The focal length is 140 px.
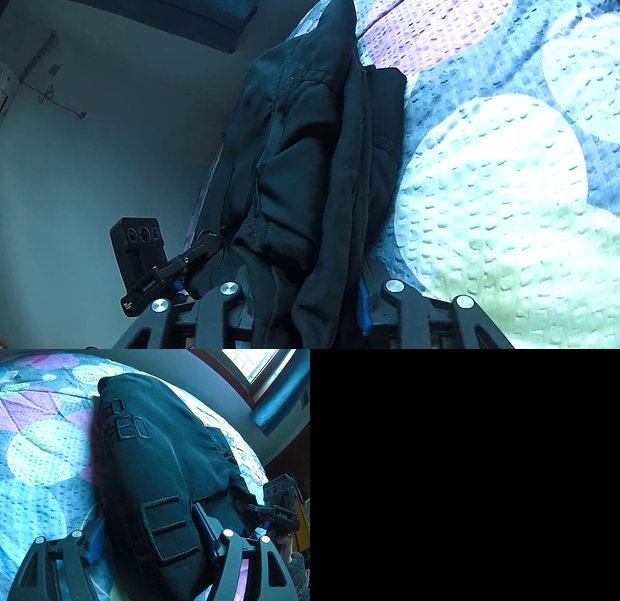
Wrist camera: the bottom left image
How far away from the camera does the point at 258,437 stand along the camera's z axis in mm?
1200

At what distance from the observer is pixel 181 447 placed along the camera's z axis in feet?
0.504

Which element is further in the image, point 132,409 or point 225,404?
point 225,404

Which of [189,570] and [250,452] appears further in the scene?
[250,452]

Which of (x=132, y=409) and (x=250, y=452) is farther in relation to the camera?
(x=250, y=452)

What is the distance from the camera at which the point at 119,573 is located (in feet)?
0.285

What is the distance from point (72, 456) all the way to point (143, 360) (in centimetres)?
63.1

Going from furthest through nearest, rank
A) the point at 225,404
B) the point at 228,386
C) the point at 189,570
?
the point at 225,404
the point at 228,386
the point at 189,570

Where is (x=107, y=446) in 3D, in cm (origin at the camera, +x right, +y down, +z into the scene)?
(-4.1, -2.4, 11.2)

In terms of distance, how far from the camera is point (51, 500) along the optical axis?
0.100 meters

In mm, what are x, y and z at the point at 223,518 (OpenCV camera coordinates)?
(98, 63, 174)

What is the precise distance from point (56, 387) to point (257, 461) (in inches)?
34.39

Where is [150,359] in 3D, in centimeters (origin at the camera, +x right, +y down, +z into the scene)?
(-1.8, -55.2, 49.1)

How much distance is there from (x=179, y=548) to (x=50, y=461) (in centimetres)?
14.6

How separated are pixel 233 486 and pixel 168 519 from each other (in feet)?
0.560

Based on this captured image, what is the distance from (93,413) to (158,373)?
0.566 metres

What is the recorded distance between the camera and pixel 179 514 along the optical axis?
8.2cm

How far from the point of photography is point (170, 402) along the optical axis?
192 millimetres

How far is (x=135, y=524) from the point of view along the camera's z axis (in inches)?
3.03

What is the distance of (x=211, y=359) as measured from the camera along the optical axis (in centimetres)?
52.0

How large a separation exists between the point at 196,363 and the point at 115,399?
0.702 meters

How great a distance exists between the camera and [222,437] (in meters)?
0.257

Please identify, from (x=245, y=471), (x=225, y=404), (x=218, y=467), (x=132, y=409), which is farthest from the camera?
(x=225, y=404)
